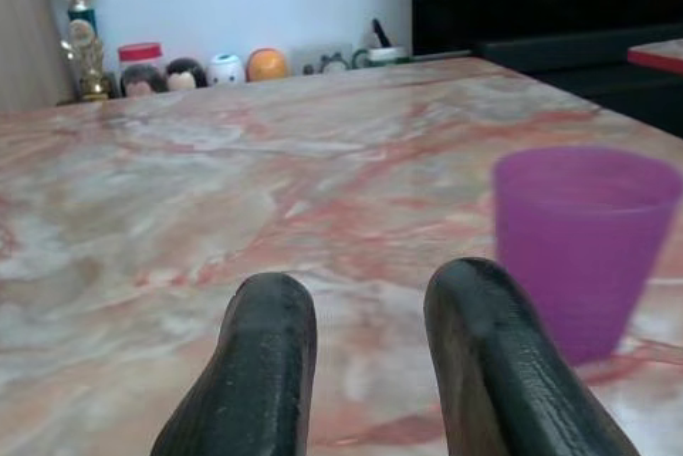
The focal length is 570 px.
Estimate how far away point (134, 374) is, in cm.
26.7
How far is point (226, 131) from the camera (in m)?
0.62
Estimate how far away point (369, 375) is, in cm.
25.0
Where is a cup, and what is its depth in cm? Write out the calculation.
Location: (618, 223)
Edges: (496, 211), (648, 276)
Apparent size = sqrt((648 - 496)^2 + (276 - 211)^2) = 165 px
Physical size ≈ 6.2 cm
Depth = focal length * physical size / apparent size = 570 * 6.2 / 165 = 21.4 cm
